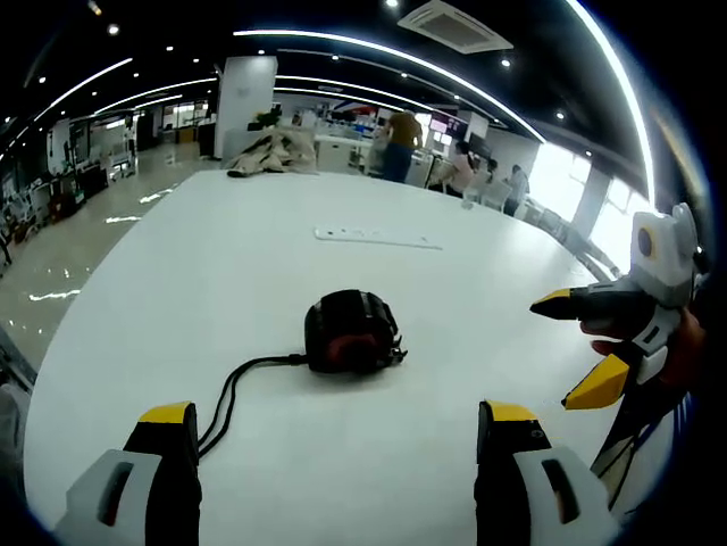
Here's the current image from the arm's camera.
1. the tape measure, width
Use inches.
3.4
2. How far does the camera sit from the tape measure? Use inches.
7.8
